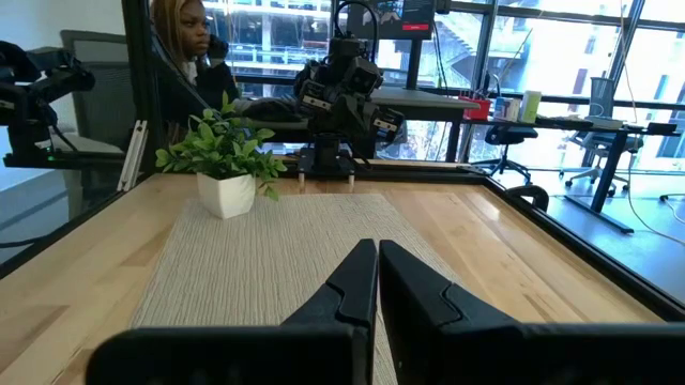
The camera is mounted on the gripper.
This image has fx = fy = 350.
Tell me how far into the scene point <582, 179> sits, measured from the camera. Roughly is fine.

around 364 cm

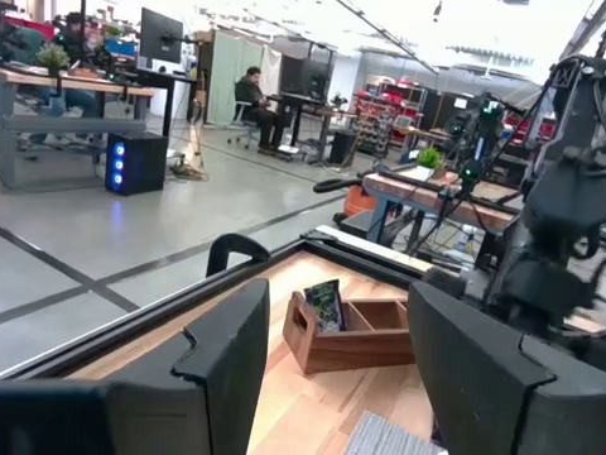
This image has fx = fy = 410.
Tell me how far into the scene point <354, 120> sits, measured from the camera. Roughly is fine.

around 530 cm

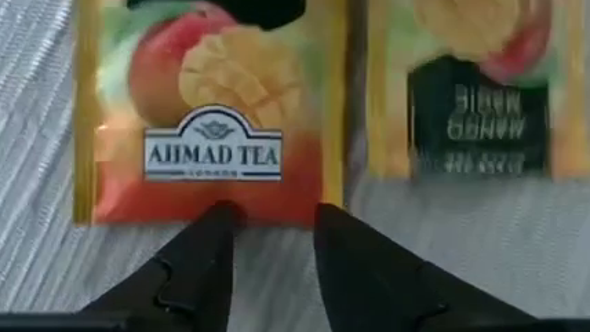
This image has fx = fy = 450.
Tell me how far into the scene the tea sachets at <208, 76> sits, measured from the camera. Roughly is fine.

around 10 cm

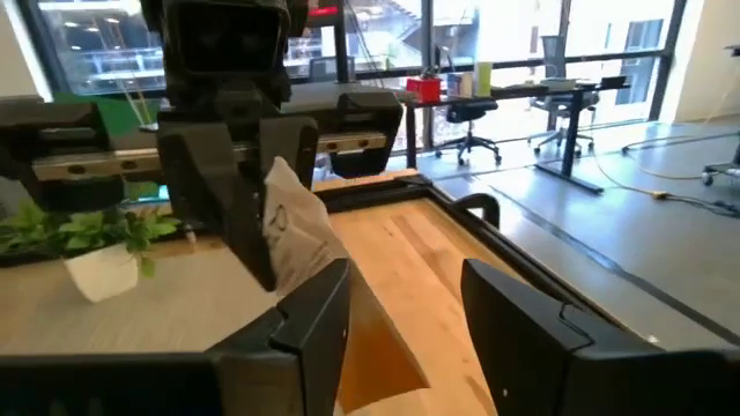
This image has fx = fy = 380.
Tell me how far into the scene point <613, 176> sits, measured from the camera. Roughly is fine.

around 324 cm

